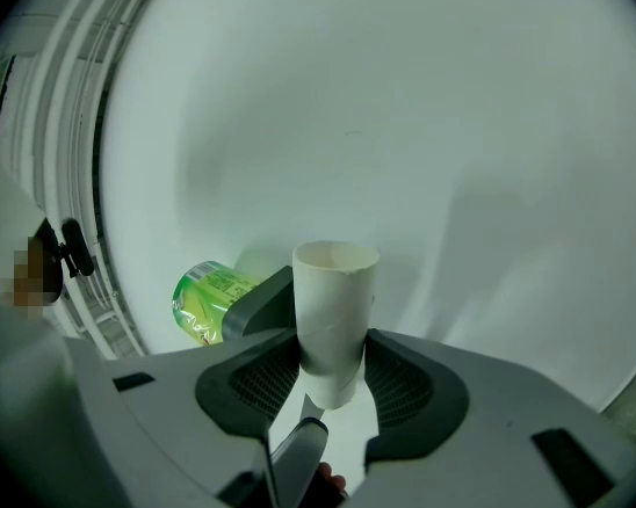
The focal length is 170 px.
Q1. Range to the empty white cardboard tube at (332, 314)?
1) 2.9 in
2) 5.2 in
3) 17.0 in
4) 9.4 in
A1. 1)

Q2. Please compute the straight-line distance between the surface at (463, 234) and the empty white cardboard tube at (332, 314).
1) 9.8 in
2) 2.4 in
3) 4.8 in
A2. 3)

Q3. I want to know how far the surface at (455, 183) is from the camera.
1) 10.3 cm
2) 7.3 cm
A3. 1)

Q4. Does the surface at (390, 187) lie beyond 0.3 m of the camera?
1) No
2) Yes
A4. 1)

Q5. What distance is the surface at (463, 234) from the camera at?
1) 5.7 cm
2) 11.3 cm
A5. 2)

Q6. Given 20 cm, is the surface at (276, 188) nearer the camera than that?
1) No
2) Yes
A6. 2)

